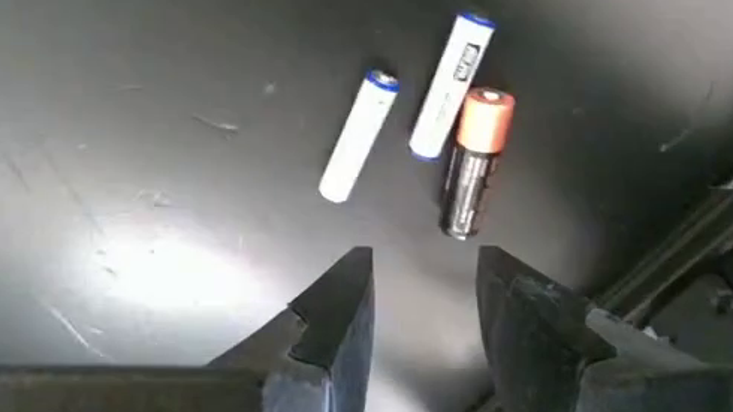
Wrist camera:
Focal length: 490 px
Could you estimate how far the surface at (693, 47) is from the camera, in cm? No need to be exact. Just the number. -> 13
So how far away from us is the surface at (159, 241) in this picture, in cm? No need to be exact. Just the number. -> 18
how far is the surface at (693, 47) from the surface at (275, 105) in real life
[cm] No need to be exact. Just the number. -> 12
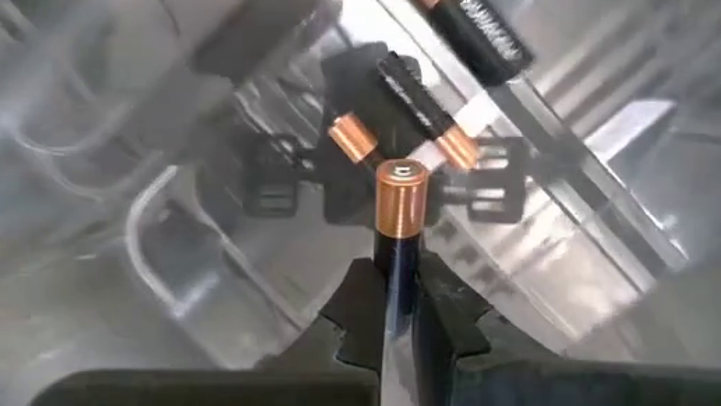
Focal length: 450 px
Could you estimate how far the surface at (392, 28) is from the camera, in cm? No need to be exact. Just the number. -> 14
So how far away from us is the surface at (176, 133) in this picture, in cm? No need to be exact. Just the number. -> 16
how far is the surface at (360, 152) from the surface at (679, 180) in real life
[cm] No need to be exact. Just the number. -> 11
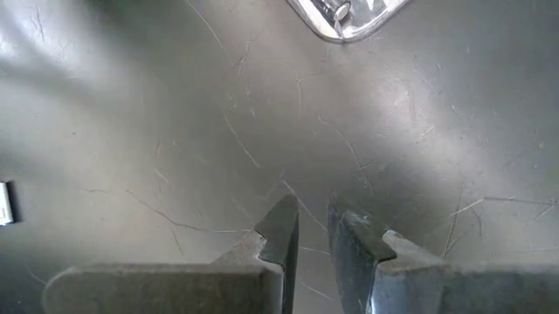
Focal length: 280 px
Could you estimate how far the surface at (86, 162) is from the camera, in cm? No need to be exact. Just the number. -> 24
So how far away from us is the surface at (464, 149) in this picture, in cm? No need to be exact. Just the number. -> 15
how far is the surface at (355, 182) from the surface at (106, 245) in real life
[cm] No need to be exact. Just the number. -> 21
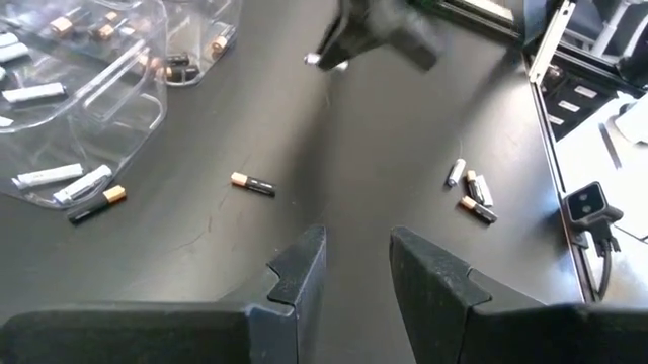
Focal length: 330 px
Could you estimate how far the surface at (310, 208) is from the camera, in cm? No need to be exact. Just the number. -> 32
So how far away from us is the surface at (499, 278) in this picture, in cm? No need to be exact. Just the number. -> 33
how far is the surface at (55, 279) from the surface at (279, 54) in real life
[cm] No need to be exact. Just the number. -> 35
